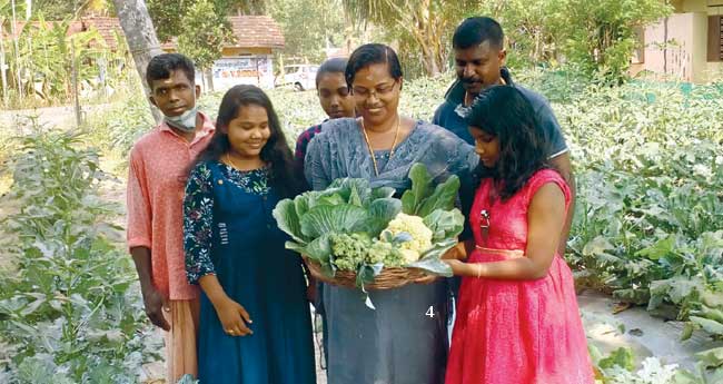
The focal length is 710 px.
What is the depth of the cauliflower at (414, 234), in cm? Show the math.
Edge pixels: (397, 215), (423, 254)
Actual span ≈ 13.5 cm
Apparent span = sqrt((423 - 397)^2 + (254 - 215)^2) = 47 px
Depth = focal length * actual span / apparent span = 710 * 13.5 / 47 = 203.9 cm
